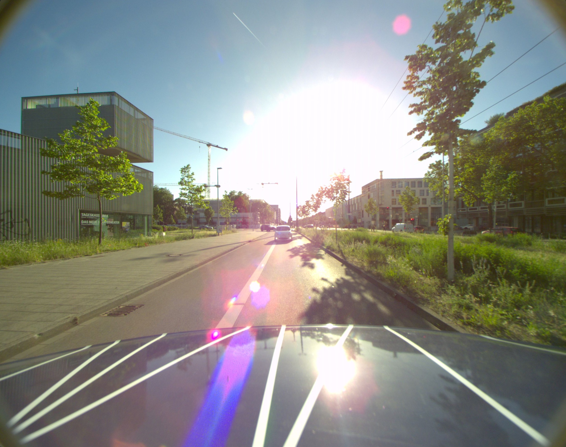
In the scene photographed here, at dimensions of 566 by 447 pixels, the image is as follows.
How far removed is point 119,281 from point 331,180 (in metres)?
12.7

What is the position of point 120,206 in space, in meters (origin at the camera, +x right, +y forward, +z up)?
(-15.19, 18.50, 1.81)

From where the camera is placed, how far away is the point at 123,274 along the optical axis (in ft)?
21.4

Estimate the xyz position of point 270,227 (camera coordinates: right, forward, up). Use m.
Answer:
(-3.28, 48.38, -0.55)

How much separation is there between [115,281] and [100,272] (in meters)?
1.50

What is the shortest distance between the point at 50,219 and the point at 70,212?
128 centimetres

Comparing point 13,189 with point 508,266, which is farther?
point 13,189

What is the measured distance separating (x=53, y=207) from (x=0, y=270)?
1011cm

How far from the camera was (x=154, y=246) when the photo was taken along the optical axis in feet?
43.3

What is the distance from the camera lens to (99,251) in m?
9.86

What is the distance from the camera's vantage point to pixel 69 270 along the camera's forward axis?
22.4 feet

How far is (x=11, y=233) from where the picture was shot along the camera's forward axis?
38.0 ft

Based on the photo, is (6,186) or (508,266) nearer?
(508,266)

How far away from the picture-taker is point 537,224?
38.5 m

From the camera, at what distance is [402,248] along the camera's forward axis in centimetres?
838

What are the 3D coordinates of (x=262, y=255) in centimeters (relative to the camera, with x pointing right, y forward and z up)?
(-122, 1103, -163)

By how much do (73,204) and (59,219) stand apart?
1362mm

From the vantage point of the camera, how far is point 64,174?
9183 millimetres

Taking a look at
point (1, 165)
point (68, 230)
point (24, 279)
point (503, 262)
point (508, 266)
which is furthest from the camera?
point (68, 230)

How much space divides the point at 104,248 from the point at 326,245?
11652 millimetres

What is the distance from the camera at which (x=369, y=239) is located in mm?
11853

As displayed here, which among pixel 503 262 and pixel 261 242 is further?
pixel 261 242

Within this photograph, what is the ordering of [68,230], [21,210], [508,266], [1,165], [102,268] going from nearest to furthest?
1. [508,266]
2. [102,268]
3. [1,165]
4. [21,210]
5. [68,230]
